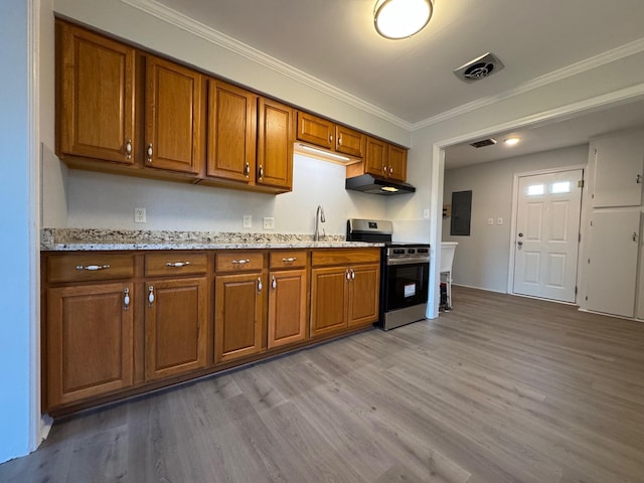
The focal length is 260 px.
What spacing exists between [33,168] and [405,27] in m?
2.09

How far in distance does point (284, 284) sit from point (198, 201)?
995mm

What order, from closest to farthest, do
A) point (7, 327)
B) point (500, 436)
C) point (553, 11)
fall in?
point (7, 327) → point (500, 436) → point (553, 11)

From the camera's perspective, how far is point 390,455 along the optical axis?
1.19 metres

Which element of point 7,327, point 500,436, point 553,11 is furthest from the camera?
point 553,11

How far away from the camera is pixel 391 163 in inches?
129

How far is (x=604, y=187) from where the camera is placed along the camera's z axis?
356 centimetres

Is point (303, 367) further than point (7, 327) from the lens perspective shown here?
Yes

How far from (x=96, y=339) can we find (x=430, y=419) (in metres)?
1.84

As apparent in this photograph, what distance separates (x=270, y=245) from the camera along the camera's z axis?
1946 mm

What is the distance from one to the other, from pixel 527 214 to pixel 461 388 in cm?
407

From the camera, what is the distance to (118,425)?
1.34 m

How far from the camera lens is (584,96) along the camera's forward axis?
84.7 inches

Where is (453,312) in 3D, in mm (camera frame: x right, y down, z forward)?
(1745, 943, 3508)

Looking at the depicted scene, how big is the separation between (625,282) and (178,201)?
529cm

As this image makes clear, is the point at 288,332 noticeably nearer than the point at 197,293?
No

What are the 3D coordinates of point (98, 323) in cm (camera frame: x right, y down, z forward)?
(-118, 43, 139)

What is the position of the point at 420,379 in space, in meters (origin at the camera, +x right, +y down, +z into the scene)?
(0.68, 0.96, 1.83)

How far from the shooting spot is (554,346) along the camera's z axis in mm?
2459

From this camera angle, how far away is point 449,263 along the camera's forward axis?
3.62 m

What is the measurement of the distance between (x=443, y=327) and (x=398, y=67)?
103 inches

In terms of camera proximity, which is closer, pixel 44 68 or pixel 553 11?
pixel 44 68

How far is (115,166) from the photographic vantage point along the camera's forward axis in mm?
1687
